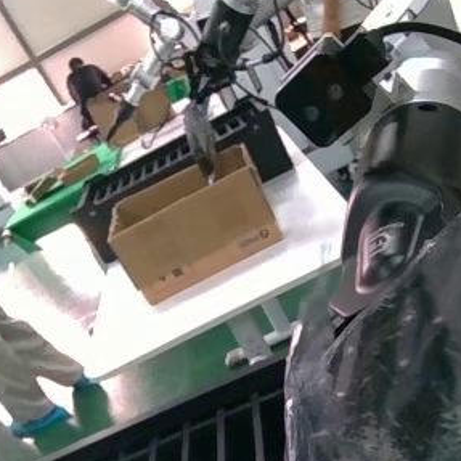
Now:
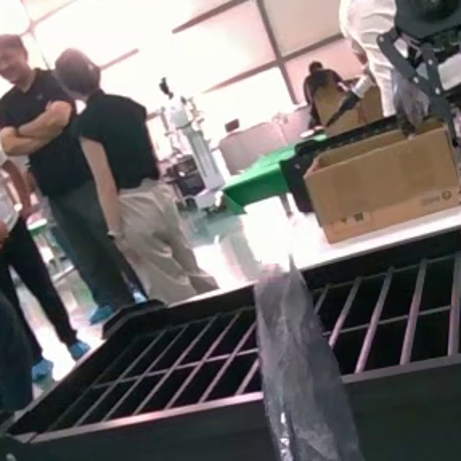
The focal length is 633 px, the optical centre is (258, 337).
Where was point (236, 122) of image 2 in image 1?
[2, 133]
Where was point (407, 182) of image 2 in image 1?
[221, 227]
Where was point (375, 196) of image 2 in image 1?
[190, 247]
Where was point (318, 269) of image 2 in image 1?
[172, 411]
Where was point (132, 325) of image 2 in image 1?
out of view
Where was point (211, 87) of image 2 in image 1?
out of view
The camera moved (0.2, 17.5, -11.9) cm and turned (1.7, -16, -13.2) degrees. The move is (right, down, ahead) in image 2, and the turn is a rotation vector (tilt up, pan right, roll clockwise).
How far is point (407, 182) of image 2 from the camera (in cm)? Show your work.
Same point in image 1: (221, 227)
Lens distortion: small
With the camera's turn undone = (221, 227) rotated by (-1.7, 16, 13.2) degrees = (423, 258)
Parallax in y = 258 - 182 = 76 px
Pixels from centre = 258 - 337 = -79 px
Depth = (focal length * move down - pixels from centre * move ahead) / parallax = (633 * 17.5 - (-79) * (-11.9)) / 76 = (11077.5 - 940.1) / 76 = 10137.4 / 76 = 133.4 cm
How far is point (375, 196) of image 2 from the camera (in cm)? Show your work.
Same point in image 1: (190, 247)
Lens distortion: small
With the camera's turn undone = (190, 247) rotated by (-1.7, 16, 13.2) degrees = (387, 272)
Parallax in y = 272 - 196 = 76 px
Pixels from centre = 272 - 337 = -65 px
Depth = (focal length * move down - pixels from centre * move ahead) / parallax = (633 * 17.5 - (-65) * (-11.9)) / 76 = (11077.5 - 773.5) / 76 = 10304 / 76 = 135.6 cm
